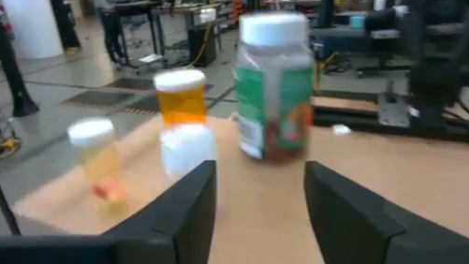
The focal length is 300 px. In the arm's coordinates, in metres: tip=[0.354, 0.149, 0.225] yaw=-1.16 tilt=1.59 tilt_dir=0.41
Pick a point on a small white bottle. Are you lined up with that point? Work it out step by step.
Small white bottle: pixel (186, 148)
Where the gripper would land, going straight down: below the picture
Error right in the picture ~ -0.037 m
Error up in the picture ~ 0.056 m
Picture right, in the arm's axes = (cos(yaw), sin(yaw)) = (cos(-1.16), sin(-1.16)) = (0.399, -0.917)
Picture up, in the arm's axes = (-sin(yaw), cos(yaw)) = (0.917, 0.399)
Move = error right * picture right + error up * picture up = -0.037 * (0.399, -0.917) + 0.056 * (0.917, 0.399) = (0.037, 0.056) m
Goal = tip + move = (0.354, 0.149) + (0.037, 0.056) = (0.391, 0.205) m
Length of the move = sqrt(0.037**2 + 0.056**2) = 0.067 m
Lined up (within 0.02 m)? 0.067 >= 0.02, so no
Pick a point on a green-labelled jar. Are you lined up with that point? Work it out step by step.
Green-labelled jar: pixel (275, 85)
Where the gripper would land, going straight down: below the picture
Error right in the picture ~ 0.021 m
Error up in the picture ~ 0.122 m
Picture right, in the arm's axes = (cos(yaw), sin(yaw)) = (cos(-1.16), sin(-1.16)) = (0.399, -0.917)
Picture up, in the arm's axes = (-sin(yaw), cos(yaw)) = (0.917, 0.399)
Move = error right * picture right + error up * picture up = 0.021 * (0.399, -0.917) + 0.122 * (0.917, 0.399) = (0.120, 0.029) m
Goal = tip + move = (0.354, 0.149) + (0.120, 0.029) = (0.474, 0.178) m
Length of the move = sqrt(0.120**2 + 0.029**2) = 0.123 m
Lined up (within 0.02 m)? 0.123 >= 0.02, so no
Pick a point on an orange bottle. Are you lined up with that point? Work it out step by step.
Orange bottle: pixel (182, 96)
Where the gripper would land, going straight down: below the picture
Error right in the picture ~ -0.055 m
Error up in the picture ~ 0.156 m
Picture right, in the arm's axes = (cos(yaw), sin(yaw)) = (cos(-1.16), sin(-1.16)) = (0.399, -0.917)
Picture up, in the arm's axes = (-sin(yaw), cos(yaw)) = (0.917, 0.399)
Move = error right * picture right + error up * picture up = -0.055 * (0.399, -0.917) + 0.156 * (0.917, 0.399) = (0.121, 0.113) m
Goal = tip + move = (0.354, 0.149) + (0.121, 0.113) = (0.475, 0.262) m
Length of the move = sqrt(0.121**2 + 0.113**2) = 0.166 m
Lined up (within 0.02 m)? 0.166 >= 0.02, so no
